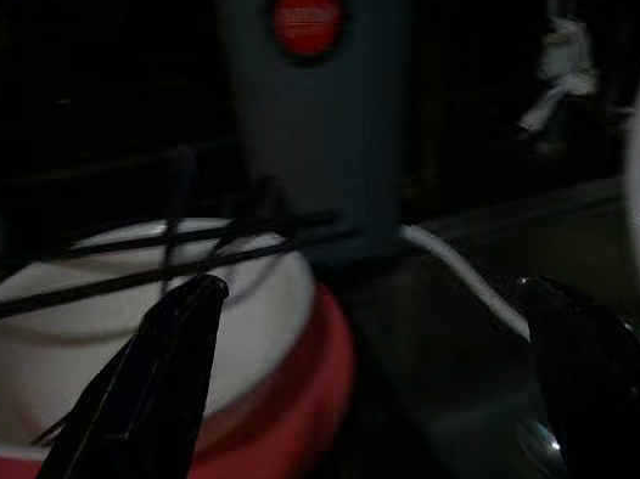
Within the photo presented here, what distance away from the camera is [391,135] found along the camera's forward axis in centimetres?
32.6

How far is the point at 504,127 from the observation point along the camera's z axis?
511 mm

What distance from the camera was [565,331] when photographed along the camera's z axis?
88mm

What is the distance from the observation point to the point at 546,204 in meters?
0.449

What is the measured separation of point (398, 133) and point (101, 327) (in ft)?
0.715

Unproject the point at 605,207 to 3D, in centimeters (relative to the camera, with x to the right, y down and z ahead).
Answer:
(27.5, -3.1, 46.2)

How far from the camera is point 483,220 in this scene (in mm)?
433

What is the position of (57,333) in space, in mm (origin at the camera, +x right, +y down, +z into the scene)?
(-137, 49, 264)

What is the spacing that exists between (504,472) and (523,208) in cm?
24.2

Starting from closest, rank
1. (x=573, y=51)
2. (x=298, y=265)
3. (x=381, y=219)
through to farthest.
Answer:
(x=298, y=265) < (x=381, y=219) < (x=573, y=51)

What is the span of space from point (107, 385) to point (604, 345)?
0.077 meters

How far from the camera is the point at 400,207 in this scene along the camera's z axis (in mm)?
380

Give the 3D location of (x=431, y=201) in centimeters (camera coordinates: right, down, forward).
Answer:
(9.9, -3.5, 43.3)

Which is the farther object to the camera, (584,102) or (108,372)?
(584,102)

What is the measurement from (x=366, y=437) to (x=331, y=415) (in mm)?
26

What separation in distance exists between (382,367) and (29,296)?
18.3cm

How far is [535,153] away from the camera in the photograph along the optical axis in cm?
48.6

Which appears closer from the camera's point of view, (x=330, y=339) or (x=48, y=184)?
(x=330, y=339)

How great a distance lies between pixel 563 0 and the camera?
1.407ft

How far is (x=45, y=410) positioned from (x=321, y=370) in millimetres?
132

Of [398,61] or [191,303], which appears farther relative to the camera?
[398,61]

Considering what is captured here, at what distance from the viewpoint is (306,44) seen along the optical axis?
0.274 meters

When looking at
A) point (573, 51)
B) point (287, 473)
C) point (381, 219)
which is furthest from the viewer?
point (573, 51)
